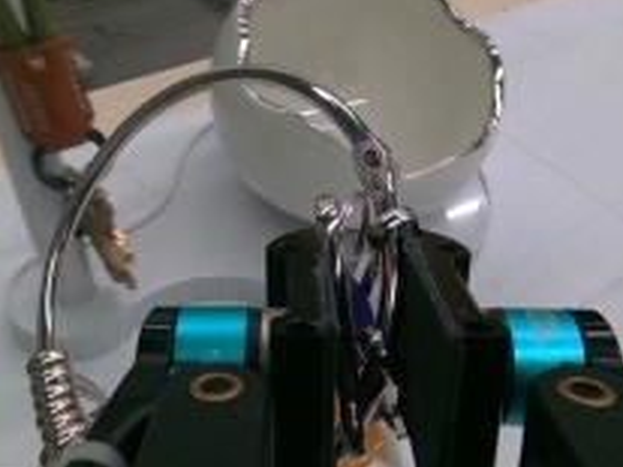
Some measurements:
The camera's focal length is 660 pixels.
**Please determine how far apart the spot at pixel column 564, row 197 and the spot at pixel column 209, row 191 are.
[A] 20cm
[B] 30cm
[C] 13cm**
A

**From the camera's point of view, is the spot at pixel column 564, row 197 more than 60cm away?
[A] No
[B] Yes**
A

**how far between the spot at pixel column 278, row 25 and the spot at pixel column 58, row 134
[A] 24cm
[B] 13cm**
B

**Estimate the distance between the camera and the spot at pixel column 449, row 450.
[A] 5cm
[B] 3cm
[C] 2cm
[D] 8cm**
D

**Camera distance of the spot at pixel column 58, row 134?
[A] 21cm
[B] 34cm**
A

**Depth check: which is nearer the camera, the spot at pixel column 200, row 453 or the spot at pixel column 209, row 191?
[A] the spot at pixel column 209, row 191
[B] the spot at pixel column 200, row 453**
B

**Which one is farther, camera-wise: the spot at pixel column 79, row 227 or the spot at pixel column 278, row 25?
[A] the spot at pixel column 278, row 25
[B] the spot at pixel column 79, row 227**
A

